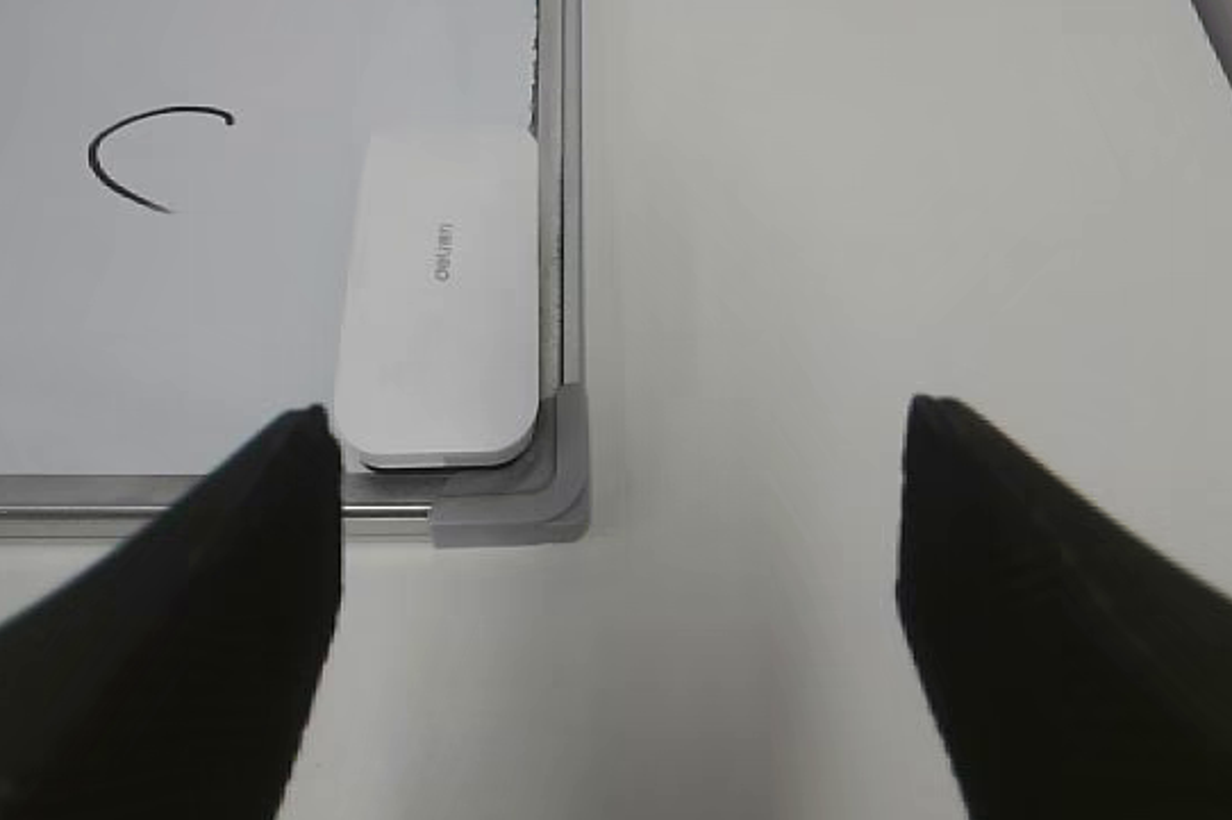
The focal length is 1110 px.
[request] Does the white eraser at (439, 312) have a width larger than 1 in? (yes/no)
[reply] yes
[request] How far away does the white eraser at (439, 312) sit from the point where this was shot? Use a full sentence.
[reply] The photo places the white eraser at (439, 312) at a depth of 13.7 in.
